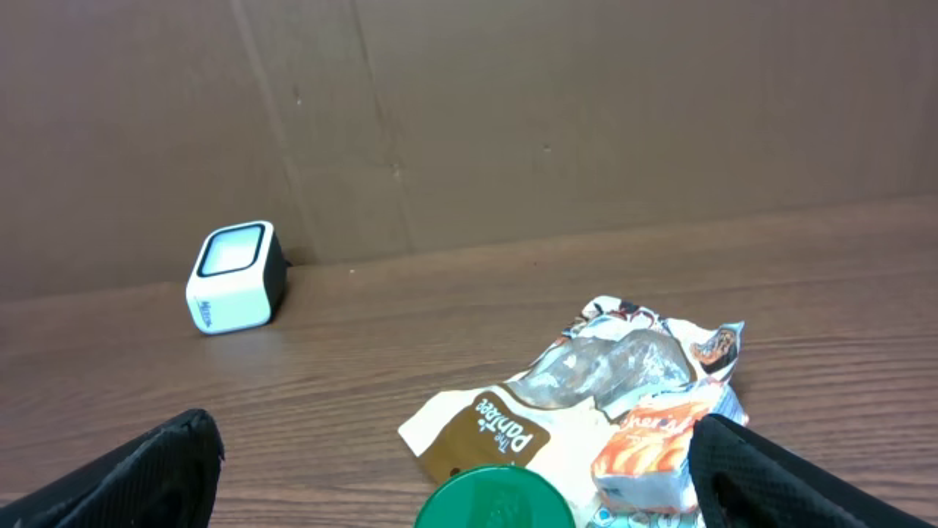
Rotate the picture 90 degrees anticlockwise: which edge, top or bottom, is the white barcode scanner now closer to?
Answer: bottom
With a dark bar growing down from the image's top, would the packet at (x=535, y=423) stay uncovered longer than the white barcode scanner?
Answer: yes
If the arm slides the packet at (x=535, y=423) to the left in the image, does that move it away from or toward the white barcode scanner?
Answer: toward
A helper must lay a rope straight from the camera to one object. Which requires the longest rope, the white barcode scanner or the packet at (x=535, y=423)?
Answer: the white barcode scanner
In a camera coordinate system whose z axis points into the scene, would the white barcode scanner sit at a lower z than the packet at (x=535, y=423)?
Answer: no
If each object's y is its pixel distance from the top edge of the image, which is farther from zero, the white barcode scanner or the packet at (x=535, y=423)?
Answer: the packet
